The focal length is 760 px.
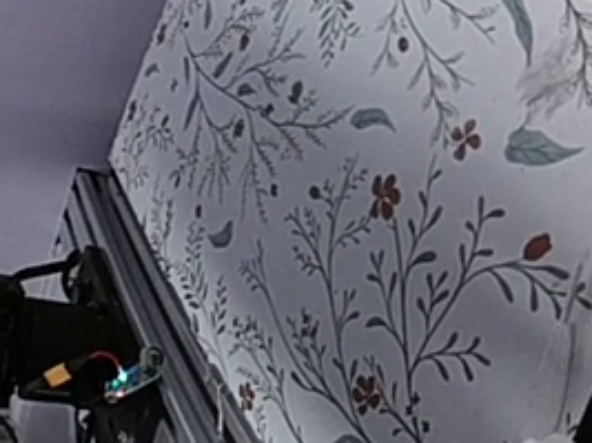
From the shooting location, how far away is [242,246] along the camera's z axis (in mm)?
389

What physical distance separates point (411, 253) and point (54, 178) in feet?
1.663

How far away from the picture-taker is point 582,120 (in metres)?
0.220

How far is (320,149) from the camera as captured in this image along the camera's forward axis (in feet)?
1.124

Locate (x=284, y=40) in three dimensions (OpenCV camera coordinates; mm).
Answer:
(-7, -95, 392)

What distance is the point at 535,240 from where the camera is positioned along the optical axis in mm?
227

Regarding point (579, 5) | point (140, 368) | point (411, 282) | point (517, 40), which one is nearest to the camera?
point (579, 5)

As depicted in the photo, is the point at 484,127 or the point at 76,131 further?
the point at 76,131

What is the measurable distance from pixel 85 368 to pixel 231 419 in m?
0.146

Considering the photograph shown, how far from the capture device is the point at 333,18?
0.355m

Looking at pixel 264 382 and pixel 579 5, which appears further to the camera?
pixel 264 382

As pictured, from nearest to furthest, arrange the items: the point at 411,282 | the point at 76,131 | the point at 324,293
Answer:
the point at 411,282, the point at 324,293, the point at 76,131

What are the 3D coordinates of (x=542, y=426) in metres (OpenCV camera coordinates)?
(0.072, 0.062, 0.213)

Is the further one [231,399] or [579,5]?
[231,399]

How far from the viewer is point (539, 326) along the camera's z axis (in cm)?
22.1

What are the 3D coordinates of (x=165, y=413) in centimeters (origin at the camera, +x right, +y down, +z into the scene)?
(-8.0, 11.3, 43.9)

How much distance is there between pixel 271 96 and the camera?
1.286 feet

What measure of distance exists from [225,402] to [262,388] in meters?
0.038

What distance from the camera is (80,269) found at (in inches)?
22.74

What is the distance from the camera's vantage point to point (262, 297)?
362 millimetres

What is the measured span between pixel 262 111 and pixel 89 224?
0.286 meters

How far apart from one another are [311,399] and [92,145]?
456 millimetres

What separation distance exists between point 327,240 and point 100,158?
1.436 feet
